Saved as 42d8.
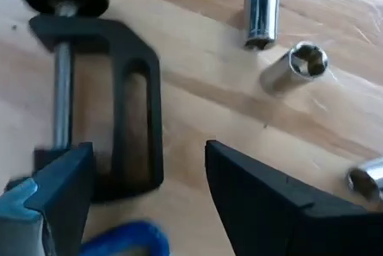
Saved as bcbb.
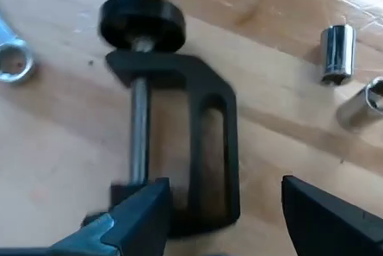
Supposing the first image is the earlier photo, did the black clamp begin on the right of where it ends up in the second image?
no
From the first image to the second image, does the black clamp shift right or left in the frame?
right
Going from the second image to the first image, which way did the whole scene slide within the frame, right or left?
left
